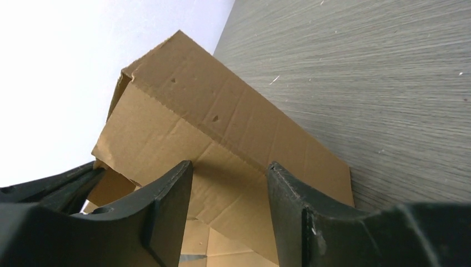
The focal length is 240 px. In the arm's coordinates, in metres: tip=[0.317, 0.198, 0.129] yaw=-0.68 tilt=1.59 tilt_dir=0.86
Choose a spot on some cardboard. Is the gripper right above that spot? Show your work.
Cardboard: at (190, 114)
Going straight down, the gripper lands at: (227, 165)
Gap right in the image ≈ 0.014 m (measured parallel to the ground, though from here the point appears left of the landing spot)
Gap up in the image ≈ 0.013 m
Image right, in the arm's axes = (cos(yaw), sin(yaw)) = (cos(-0.68), sin(-0.68)) = (0.778, -0.629)
Image up, in the arm's axes = (-sin(yaw), cos(yaw)) = (0.629, 0.778)
Move = gap right × image right + gap up × image up = 0.014 × (0.778, -0.629) + 0.013 × (0.629, 0.778) = (0.019, 0.001) m
Target = tip + move = (0.317, 0.198) + (0.019, 0.001) = (0.336, 0.199) m
Distance to move = √(0.019² + 0.001²) = 0.019 m
Lined up (within 0.02 m)? 0.019 < 0.02, so yes
